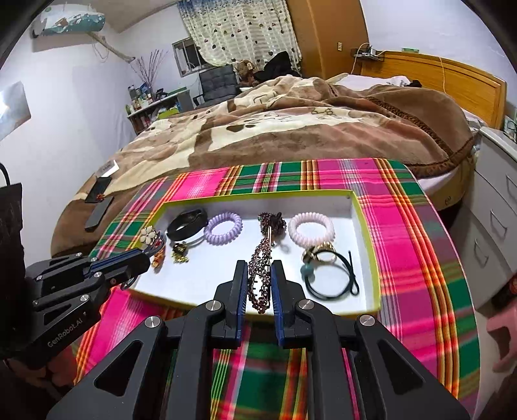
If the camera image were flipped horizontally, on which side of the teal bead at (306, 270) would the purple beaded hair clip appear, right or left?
right
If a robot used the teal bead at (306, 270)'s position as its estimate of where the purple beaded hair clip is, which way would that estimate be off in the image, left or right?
right
